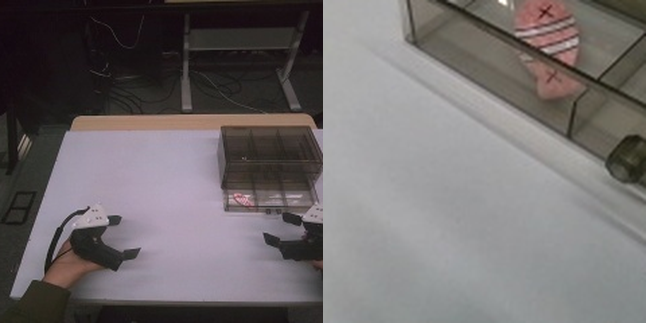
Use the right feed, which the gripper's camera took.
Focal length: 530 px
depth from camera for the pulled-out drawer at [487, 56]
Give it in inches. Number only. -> 7.0
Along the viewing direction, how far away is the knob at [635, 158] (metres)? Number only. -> 0.152
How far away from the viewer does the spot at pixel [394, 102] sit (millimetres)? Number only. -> 187
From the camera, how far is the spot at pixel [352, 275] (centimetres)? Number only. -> 14.6
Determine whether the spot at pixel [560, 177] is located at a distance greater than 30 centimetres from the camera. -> No.
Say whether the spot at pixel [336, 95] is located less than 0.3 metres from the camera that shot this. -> Yes.
